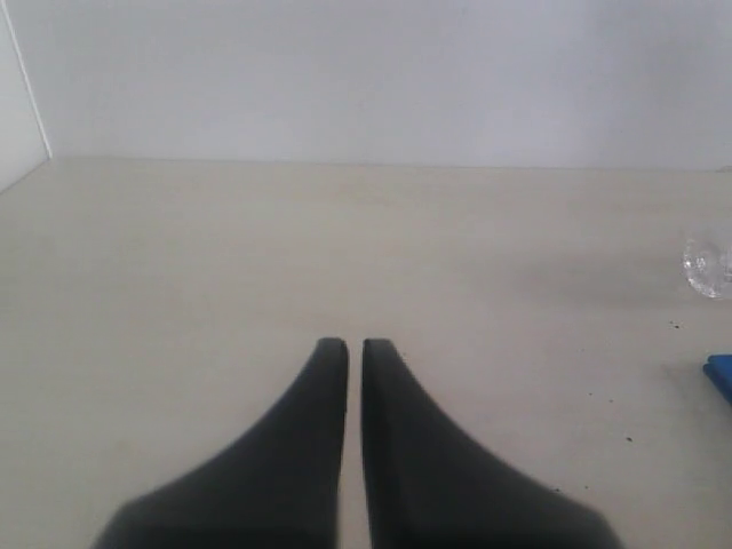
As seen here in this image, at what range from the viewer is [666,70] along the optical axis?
59.1 centimetres

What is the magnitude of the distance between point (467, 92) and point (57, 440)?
49.6cm

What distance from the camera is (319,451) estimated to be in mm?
71

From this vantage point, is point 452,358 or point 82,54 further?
point 82,54

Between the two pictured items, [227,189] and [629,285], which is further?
[227,189]

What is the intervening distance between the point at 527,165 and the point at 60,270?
499 millimetres

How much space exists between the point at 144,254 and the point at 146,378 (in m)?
0.163

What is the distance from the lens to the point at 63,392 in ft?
1.202

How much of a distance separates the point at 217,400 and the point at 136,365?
71 mm

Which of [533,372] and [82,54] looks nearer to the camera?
[533,372]

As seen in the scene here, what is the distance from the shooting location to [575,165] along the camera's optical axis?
658 mm

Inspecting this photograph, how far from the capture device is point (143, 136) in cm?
66.9

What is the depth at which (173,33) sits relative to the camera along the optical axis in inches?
23.58

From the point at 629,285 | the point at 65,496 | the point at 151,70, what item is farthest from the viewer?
the point at 151,70

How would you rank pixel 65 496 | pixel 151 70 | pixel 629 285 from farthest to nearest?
pixel 151 70
pixel 629 285
pixel 65 496

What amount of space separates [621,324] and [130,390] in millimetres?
349

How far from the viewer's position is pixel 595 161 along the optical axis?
65.4 centimetres

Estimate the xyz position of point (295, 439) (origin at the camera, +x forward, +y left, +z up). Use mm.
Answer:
(74, 9, -25)

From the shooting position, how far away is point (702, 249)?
0.508m

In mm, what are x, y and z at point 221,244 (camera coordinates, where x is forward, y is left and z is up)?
(523, 132, 5)

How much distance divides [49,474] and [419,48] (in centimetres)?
49.3

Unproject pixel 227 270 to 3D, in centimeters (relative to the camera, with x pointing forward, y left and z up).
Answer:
(48.6, 11.8, -1.8)

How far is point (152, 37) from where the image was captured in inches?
23.73
